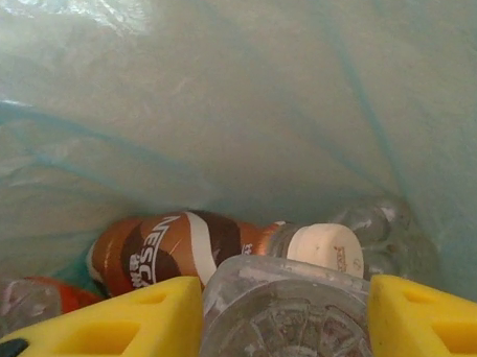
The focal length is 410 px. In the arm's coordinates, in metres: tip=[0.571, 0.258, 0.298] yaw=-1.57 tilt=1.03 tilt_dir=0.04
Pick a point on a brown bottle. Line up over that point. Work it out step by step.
Brown bottle: at (175, 247)
Where the gripper would land: (288, 309)
Gap right in the image ≈ -0.056 m
Gap up in the image ≈ 0.041 m
Image right, in the arm's axes = (cos(yaw), sin(yaw)) = (cos(-1.57), sin(-1.57)) = (0.001, -1.000)
Image up, in the arm's axes = (-sin(yaw), cos(yaw)) = (1.000, 0.001)
Move = gap right × image right + gap up × image up = -0.056 × (0.001, -1.000) + 0.041 × (1.000, 0.001) = (0.041, 0.056) m
Target = tip + move = (0.571, 0.258) + (0.041, 0.056) = (0.612, 0.314) m
Distance to move = √(0.041² + 0.056²) = 0.069 m
Lined up before moving (within 0.02 m)? 0.069 ≥ 0.02, so no
